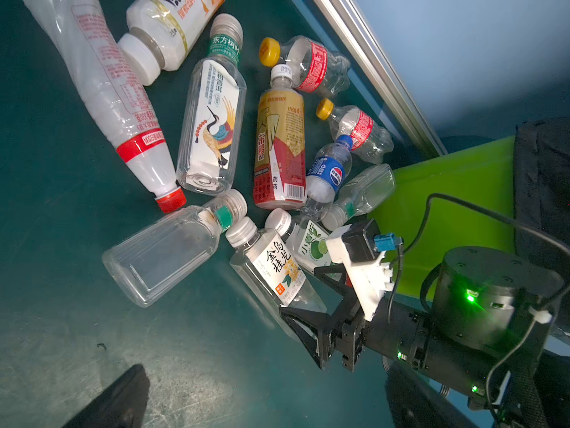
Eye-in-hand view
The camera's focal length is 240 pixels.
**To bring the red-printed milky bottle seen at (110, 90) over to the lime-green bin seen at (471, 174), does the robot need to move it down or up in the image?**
down

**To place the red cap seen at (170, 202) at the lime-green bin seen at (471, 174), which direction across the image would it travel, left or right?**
right

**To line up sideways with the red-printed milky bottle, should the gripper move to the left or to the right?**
left

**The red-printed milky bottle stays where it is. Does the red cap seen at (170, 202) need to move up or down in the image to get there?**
up

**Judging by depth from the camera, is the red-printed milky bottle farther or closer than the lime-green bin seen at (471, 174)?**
closer

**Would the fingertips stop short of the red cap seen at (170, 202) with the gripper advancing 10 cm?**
yes

